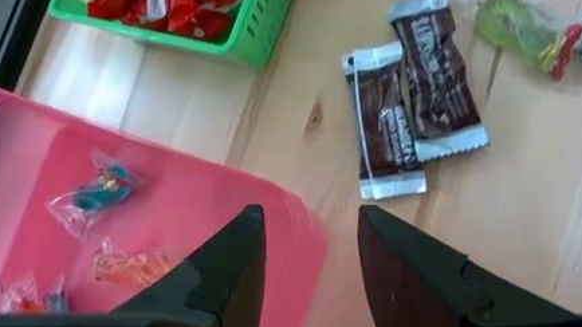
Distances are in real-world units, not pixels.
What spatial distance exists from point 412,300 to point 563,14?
0.195 m

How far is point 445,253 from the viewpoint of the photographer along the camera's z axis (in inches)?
3.12

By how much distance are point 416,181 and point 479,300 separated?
0.154 m

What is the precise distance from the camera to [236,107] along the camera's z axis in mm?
268

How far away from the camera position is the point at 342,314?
220mm

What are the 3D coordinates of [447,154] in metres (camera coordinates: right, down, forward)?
(0.072, -0.004, 0.204)

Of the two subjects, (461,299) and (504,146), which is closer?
(461,299)

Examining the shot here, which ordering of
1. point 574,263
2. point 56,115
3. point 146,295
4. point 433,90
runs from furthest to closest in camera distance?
point 56,115 > point 433,90 > point 574,263 > point 146,295

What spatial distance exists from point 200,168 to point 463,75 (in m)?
0.157

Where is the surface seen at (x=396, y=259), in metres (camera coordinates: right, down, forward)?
(0.019, 0.018, 0.082)

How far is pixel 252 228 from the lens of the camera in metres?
0.090

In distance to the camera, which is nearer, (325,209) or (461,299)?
(461,299)

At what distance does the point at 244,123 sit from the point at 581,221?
176 mm

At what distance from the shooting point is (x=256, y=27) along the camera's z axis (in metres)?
0.231

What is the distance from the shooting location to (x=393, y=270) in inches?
3.28

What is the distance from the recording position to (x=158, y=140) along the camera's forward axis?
28.7cm

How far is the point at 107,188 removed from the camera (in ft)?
0.916

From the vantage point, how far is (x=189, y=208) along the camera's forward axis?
26.6 cm

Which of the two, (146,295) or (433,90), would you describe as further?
(433,90)

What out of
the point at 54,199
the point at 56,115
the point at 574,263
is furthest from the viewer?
the point at 54,199

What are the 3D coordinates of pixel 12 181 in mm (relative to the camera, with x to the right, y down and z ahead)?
(-208, 14, 314)

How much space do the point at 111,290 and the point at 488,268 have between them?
8.70 inches

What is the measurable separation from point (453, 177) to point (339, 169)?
0.187 ft
